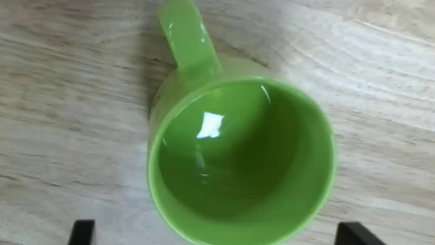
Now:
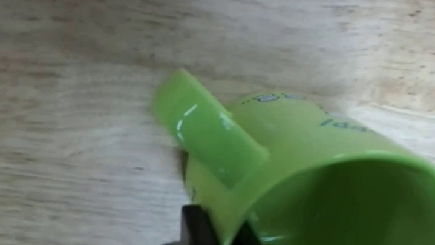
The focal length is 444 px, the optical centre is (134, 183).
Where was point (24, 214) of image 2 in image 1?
[55, 93]
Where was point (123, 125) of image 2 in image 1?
[146, 19]
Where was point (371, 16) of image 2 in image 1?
out of view
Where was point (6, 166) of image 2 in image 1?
[46, 47]
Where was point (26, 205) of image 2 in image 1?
[58, 84]
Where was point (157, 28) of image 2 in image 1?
out of view
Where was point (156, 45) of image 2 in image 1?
out of view
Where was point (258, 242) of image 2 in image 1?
on the gripper
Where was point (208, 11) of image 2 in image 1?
out of view
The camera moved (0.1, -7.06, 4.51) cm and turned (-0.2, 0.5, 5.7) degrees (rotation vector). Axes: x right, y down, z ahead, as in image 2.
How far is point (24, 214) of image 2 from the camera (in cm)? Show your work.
Match in image 1: (55, 93)
Lens distortion: small
Corrected for the turn = (55, 93) rotated by (0.2, -0.5, -5.7) degrees = (42, 100)
Disparity in y = 100 − 214 = -114 px
Pixels from centre = 100 − 183 = -83 px
Depth = (focal length × move down − pixels from centre × move ahead) / disparity = (444 × (-7.06) − (-83) × 4.51) / (-114) = (-3134.64 − (-374.33)) / (-114) = -2760.31 / (-114) = 24.2 cm
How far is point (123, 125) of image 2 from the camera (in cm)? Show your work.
Match in image 1: (146, 19)
Lens distortion: small
Corrected for the turn = (146, 19) rotated by (0.2, -0.5, -5.7) degrees = (126, 17)
Disparity in y = 17 − 125 = -108 px
Pixels from centre = 17 − 183 = -166 px
Depth = (focal length × move down − pixels from centre × move ahead) / disparity = (444 × (-7.06) − (-166) × 4.51) / (-108) = (-3134.64 − (-748.66)) / (-108) = -2385.98 / (-108) = 22.1 cm
